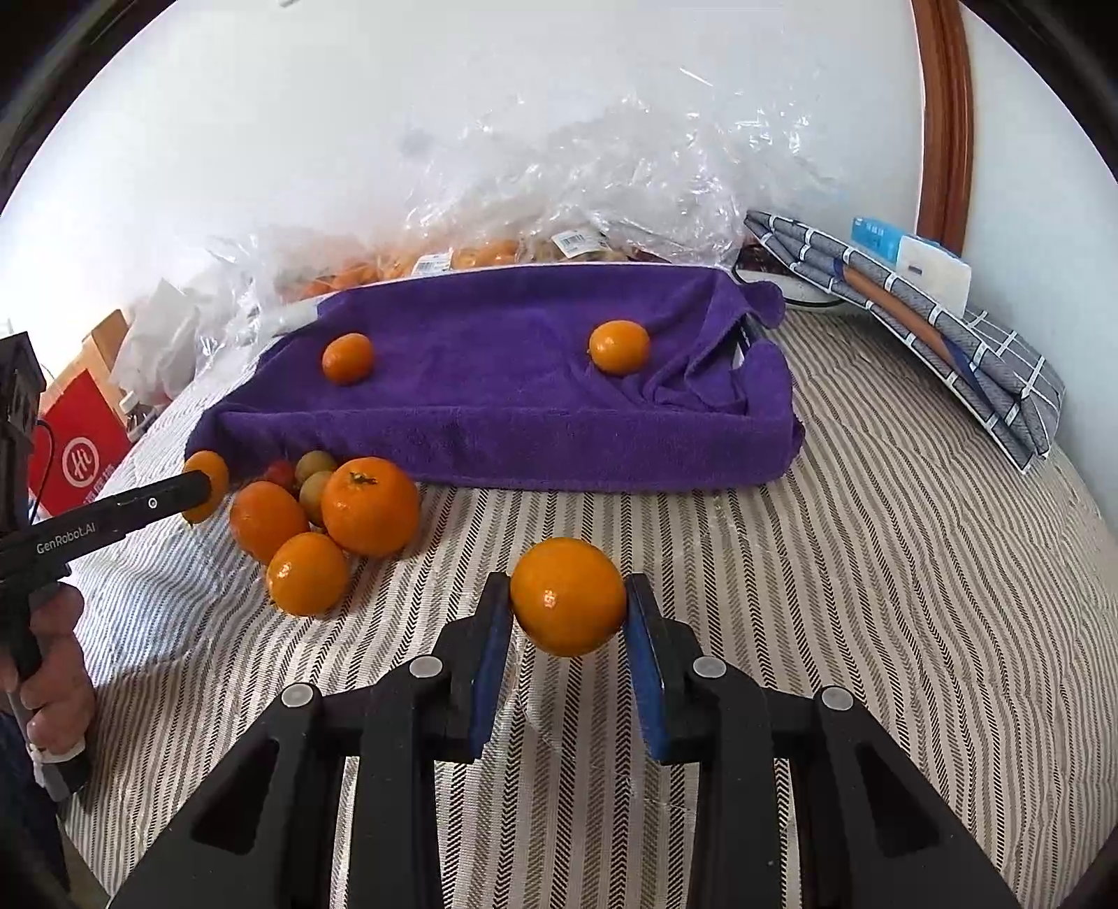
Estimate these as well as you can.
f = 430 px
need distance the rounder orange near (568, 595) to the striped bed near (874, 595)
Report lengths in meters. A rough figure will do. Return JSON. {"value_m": 0.13}
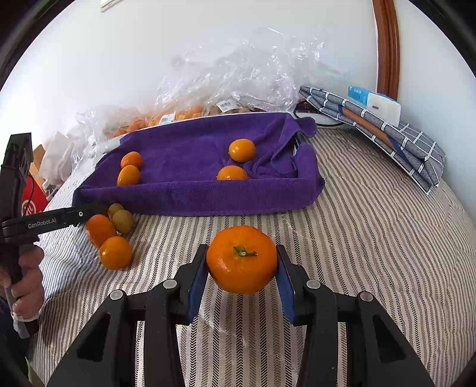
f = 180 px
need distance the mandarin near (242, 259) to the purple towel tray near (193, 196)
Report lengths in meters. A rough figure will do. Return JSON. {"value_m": 0.10}
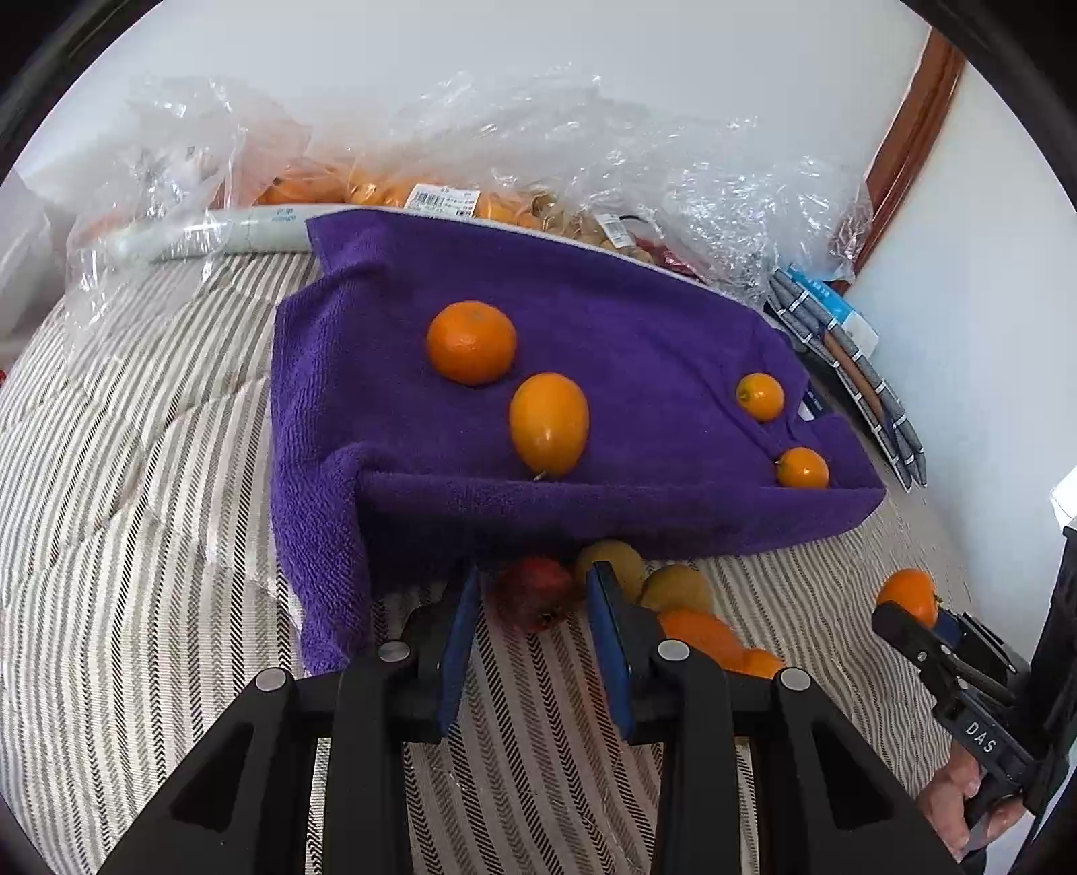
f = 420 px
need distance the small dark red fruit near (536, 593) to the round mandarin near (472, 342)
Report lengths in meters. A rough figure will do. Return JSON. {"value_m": 0.10}
